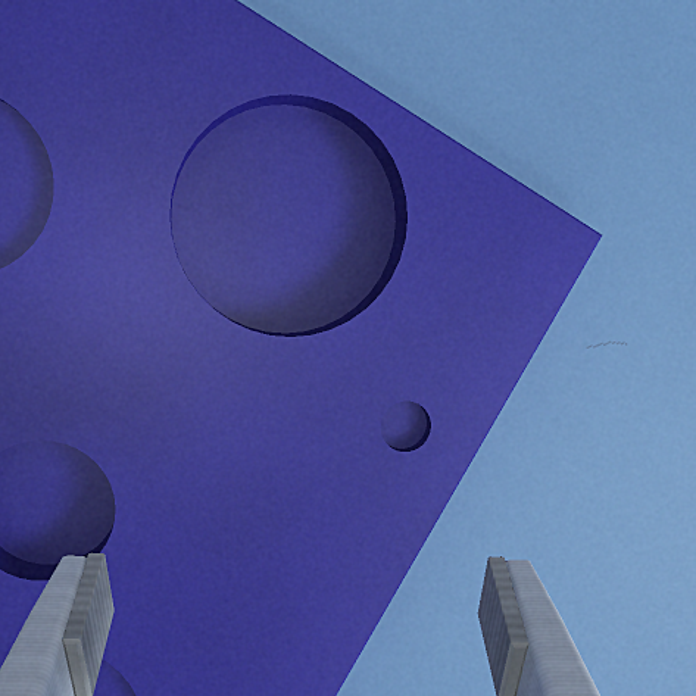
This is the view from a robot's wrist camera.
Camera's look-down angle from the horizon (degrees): 78
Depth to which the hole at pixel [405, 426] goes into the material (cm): 0.3
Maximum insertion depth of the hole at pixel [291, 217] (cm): 1.0
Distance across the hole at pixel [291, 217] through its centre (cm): 4.6
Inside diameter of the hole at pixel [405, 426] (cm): 1.0
